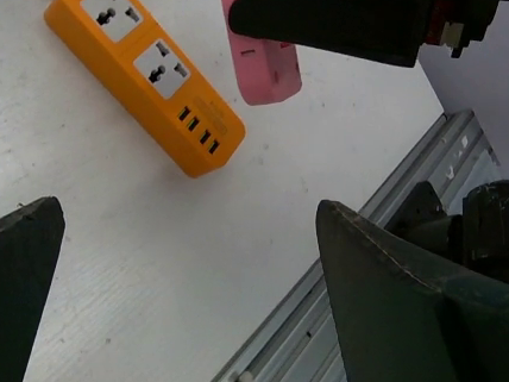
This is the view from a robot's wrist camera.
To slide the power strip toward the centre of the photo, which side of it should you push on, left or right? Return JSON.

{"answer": "left"}

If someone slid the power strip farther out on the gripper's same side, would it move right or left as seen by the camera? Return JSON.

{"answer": "left"}

